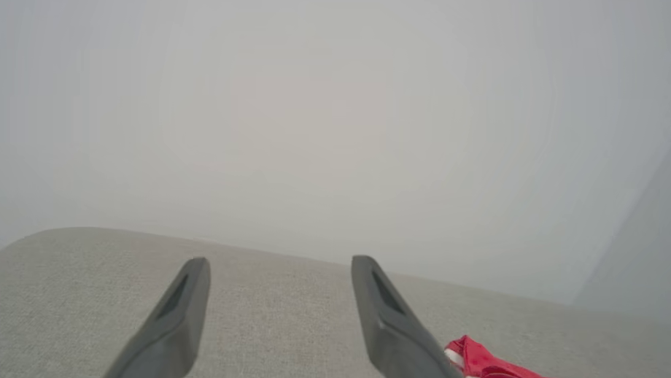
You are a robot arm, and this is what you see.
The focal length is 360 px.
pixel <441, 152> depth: 63 centimetres
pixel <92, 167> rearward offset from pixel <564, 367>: 19 centimetres
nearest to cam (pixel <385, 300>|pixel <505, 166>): pixel <385, 300>
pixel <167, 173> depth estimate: 57 centimetres
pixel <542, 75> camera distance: 61 centimetres
